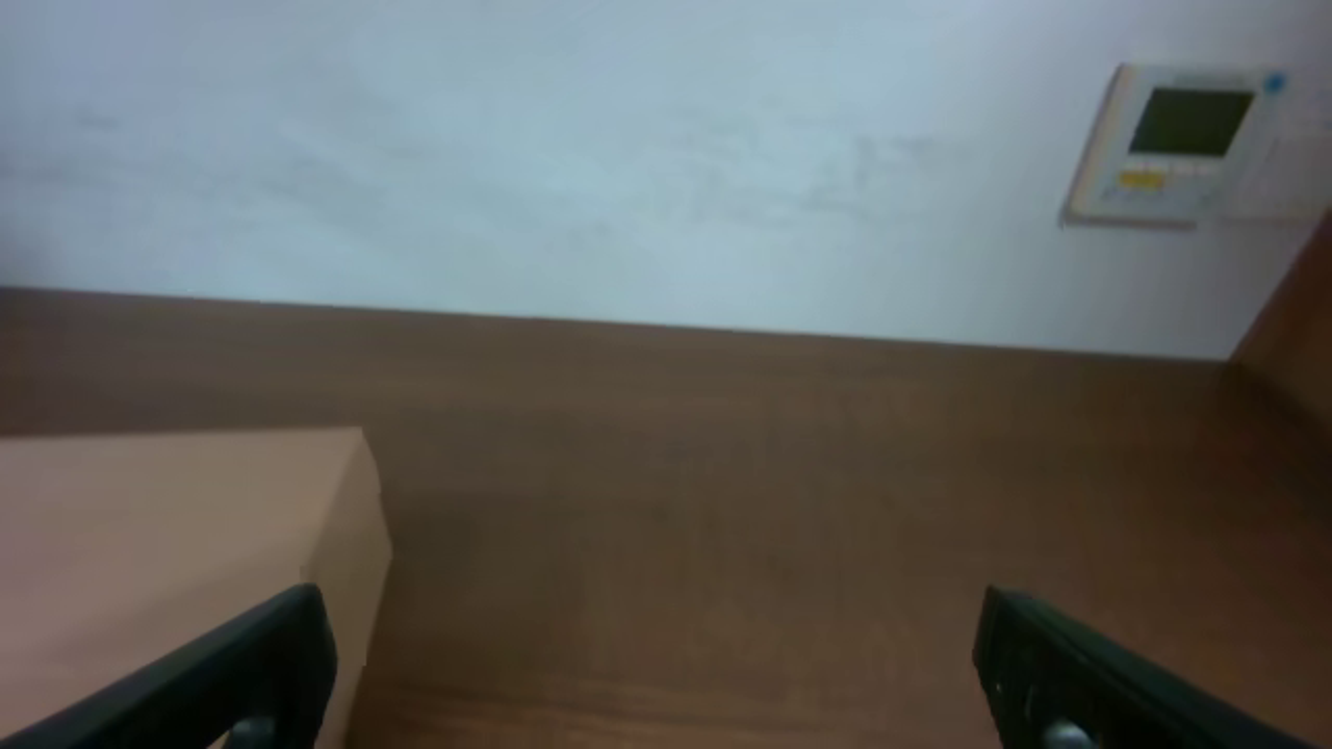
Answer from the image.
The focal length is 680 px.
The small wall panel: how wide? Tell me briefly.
The small wall panel: about 5.9 in.

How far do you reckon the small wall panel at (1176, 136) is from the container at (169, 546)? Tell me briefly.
~29.2 in

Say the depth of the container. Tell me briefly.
It's roughly 11.0 in from the lens.

